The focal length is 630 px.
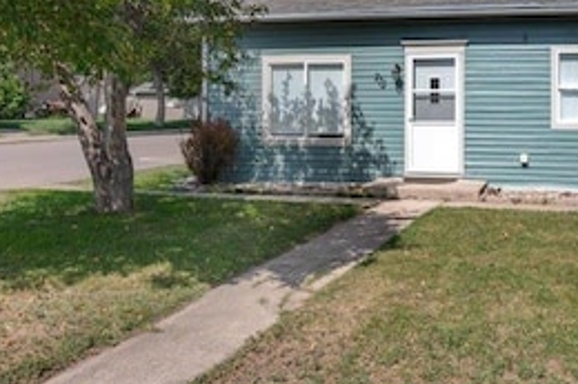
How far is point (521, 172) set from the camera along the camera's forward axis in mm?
10298

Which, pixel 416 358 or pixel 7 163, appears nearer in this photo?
pixel 416 358

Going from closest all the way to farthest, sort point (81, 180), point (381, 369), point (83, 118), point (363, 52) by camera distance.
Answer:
point (381, 369), point (83, 118), point (363, 52), point (81, 180)

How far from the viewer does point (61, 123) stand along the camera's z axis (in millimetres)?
34390

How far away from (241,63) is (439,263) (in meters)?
7.01

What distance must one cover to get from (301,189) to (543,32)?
16.6ft

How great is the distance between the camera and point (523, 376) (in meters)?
3.75

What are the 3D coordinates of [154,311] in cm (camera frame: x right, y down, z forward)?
(-96, 90, 553)

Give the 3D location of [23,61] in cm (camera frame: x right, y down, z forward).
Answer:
(-256, -138, 713)

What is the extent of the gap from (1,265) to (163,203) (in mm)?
3665

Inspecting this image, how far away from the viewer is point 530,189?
1021 cm

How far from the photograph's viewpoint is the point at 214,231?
27.3ft

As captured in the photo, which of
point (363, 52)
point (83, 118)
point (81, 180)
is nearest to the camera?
point (83, 118)

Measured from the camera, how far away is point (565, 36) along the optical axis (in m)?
9.56

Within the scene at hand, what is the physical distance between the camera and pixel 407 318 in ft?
15.9

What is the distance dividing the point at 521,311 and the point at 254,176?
8178 millimetres

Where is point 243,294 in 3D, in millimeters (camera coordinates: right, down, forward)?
(-321, 854, 5900)

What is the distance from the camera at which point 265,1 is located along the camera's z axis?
12396mm

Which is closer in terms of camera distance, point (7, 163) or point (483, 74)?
point (483, 74)

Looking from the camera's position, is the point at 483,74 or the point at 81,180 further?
the point at 81,180

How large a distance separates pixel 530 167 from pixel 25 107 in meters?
30.9

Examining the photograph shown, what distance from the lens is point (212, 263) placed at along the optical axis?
22.6 feet

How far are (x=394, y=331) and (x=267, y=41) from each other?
8.44 meters
